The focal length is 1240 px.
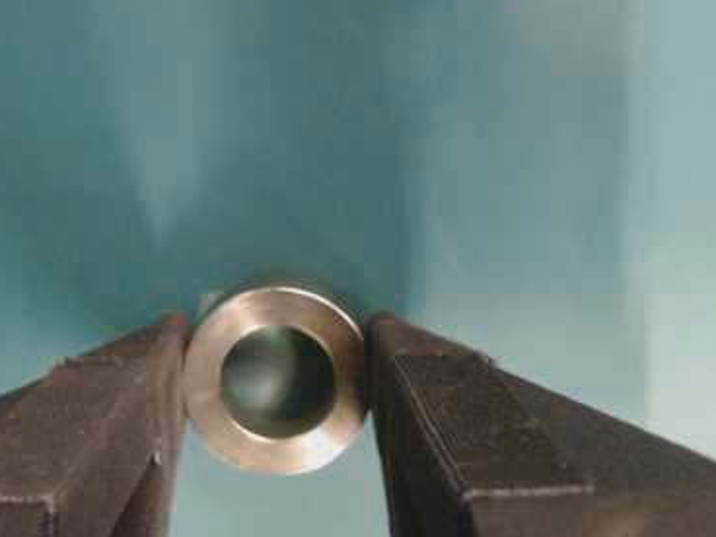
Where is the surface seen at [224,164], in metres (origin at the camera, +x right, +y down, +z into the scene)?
(-0.016, -0.013, 0.152)

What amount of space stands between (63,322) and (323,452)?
0.126ft

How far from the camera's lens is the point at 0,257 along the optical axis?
15.3 centimetres

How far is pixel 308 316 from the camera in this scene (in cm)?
16.3

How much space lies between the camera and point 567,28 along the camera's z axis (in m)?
0.151

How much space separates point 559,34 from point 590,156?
0.051 ft

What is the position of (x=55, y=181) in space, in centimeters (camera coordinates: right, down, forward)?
(-3.7, -1.1, 15.1)

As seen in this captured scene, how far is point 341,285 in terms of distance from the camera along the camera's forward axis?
0.156 m

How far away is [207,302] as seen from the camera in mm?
156

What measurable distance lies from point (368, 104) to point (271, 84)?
1.2cm

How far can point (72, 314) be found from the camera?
155mm

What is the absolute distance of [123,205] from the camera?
15.2 cm

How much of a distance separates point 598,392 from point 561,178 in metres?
0.029

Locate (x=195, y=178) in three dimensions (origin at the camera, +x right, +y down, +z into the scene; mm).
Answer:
(-20, -11, 152)

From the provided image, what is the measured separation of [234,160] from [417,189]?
0.075ft

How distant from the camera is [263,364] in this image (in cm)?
16.7

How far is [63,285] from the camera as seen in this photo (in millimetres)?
154
